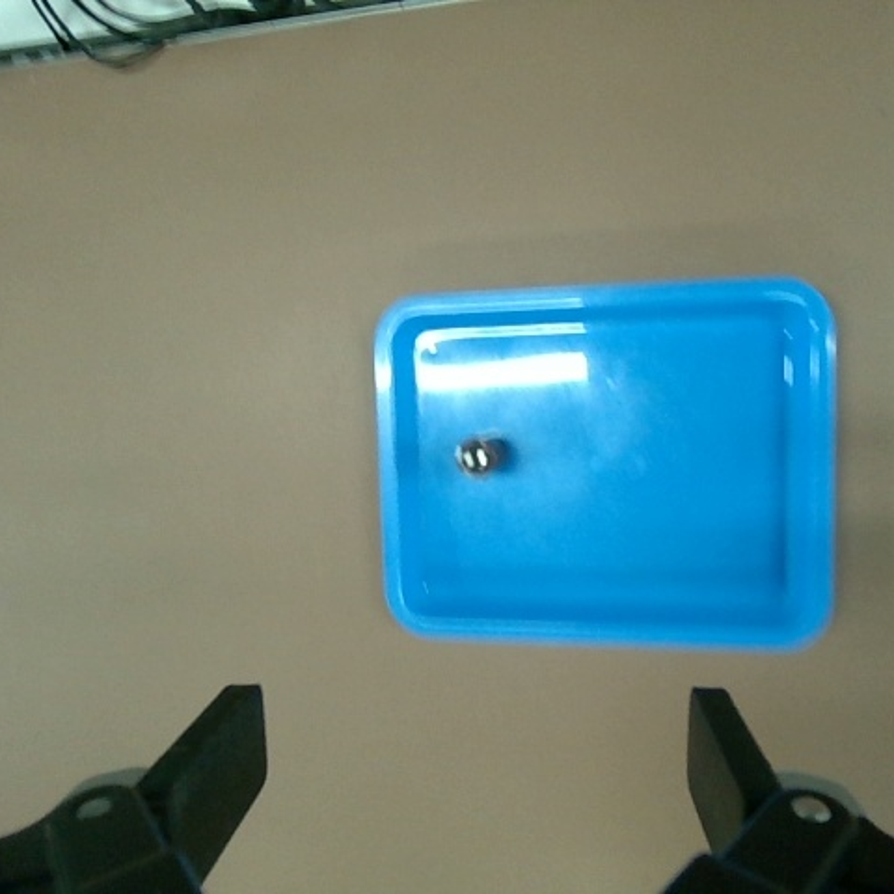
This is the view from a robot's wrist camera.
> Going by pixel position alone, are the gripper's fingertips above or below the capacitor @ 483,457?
Below
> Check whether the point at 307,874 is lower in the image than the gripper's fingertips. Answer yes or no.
Yes
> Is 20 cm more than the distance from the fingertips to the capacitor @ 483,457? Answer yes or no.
No
